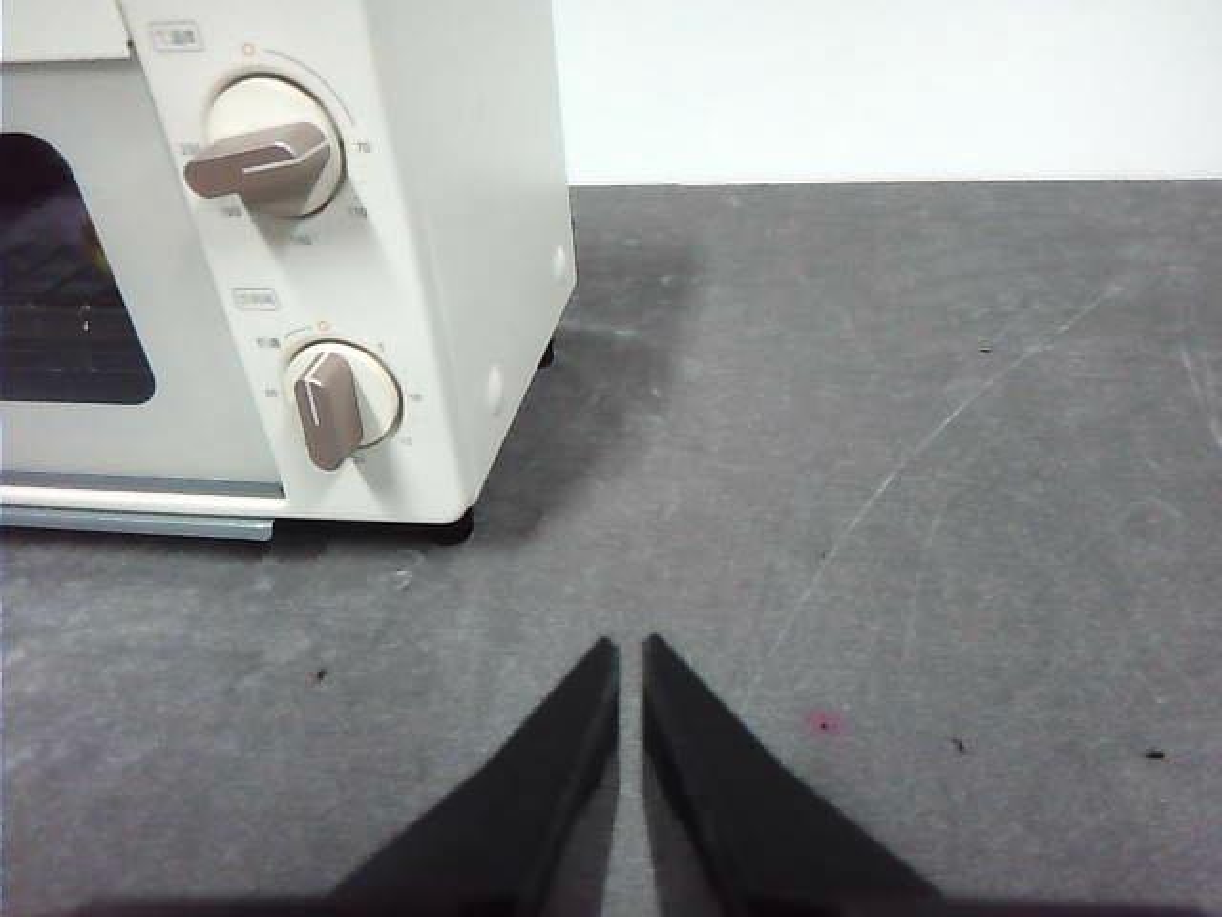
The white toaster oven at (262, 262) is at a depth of 0.245 m.
